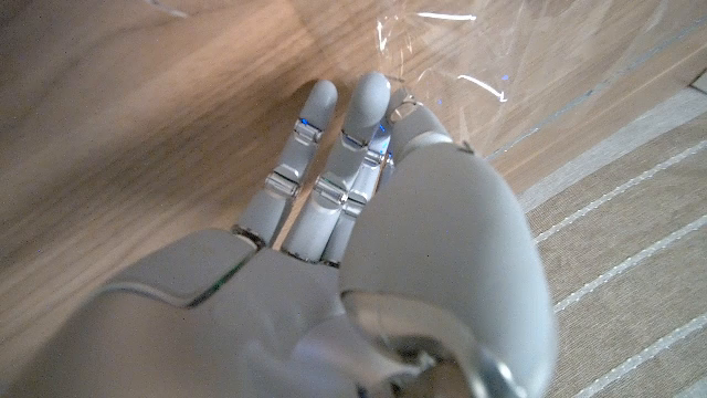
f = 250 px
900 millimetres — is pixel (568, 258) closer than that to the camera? Yes.
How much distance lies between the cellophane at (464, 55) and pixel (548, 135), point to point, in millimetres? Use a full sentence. Pixel (548, 135) lies at a distance from the cellophane at (464, 55) of about 289 millimetres.
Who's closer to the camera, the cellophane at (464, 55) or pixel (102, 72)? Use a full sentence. Between pixel (102, 72) and the cellophane at (464, 55), the nearer to the camera turns out to be pixel (102, 72).
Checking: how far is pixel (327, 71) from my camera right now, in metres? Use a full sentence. From the viewpoint of this photo, pixel (327, 71) is 0.130 metres away.
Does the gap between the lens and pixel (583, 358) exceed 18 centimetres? Yes.
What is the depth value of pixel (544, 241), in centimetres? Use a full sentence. Pixel (544, 241) is at a depth of 49.9 centimetres.
